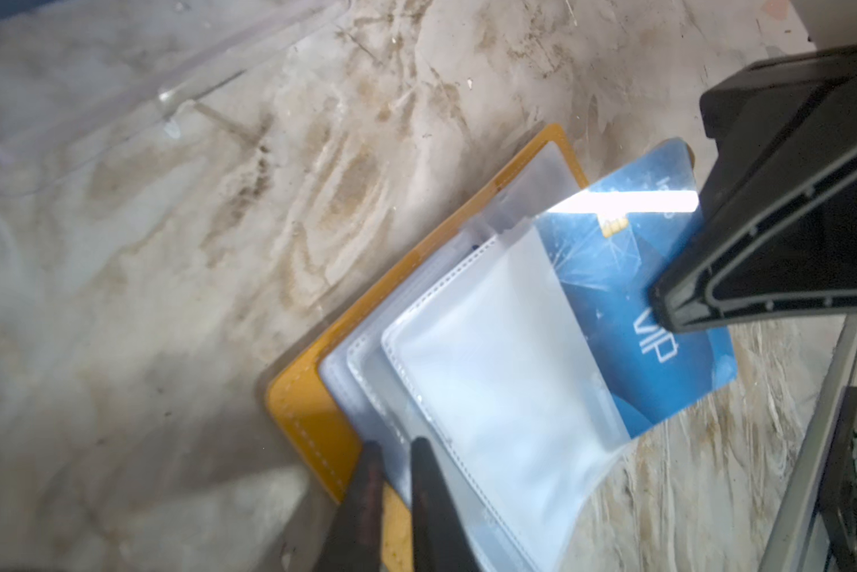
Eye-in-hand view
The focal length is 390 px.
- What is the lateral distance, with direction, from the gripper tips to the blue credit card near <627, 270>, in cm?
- It comes to 7.0 cm right.
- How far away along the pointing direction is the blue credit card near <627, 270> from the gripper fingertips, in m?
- Around 0.037 m forward.
